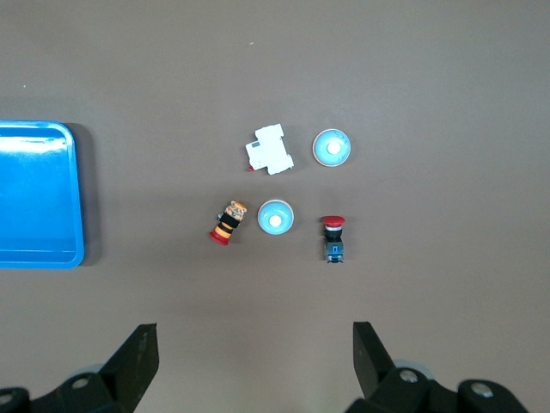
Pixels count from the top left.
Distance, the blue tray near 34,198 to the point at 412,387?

710 mm.

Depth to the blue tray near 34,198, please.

609 mm.

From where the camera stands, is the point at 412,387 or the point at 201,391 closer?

The point at 412,387.

